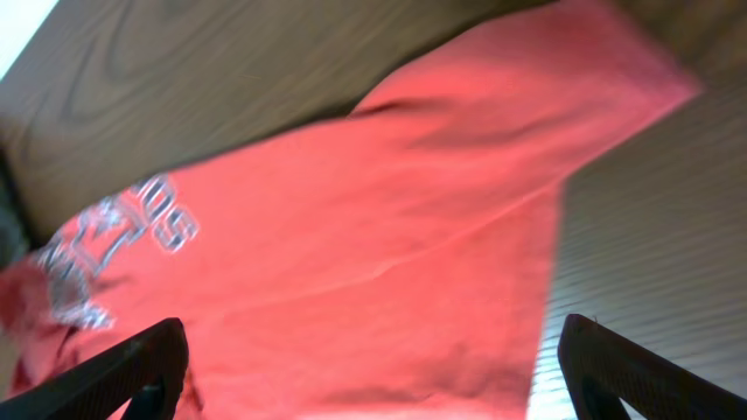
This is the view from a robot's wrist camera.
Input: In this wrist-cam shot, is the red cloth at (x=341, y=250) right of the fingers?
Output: no
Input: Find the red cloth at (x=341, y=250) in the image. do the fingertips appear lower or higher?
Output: lower
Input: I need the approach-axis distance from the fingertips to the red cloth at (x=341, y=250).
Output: approximately 0.176 m
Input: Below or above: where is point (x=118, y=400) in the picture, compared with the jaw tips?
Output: below
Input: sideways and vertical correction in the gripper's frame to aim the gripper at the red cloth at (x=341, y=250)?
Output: left 0.023 m; down 0.077 m
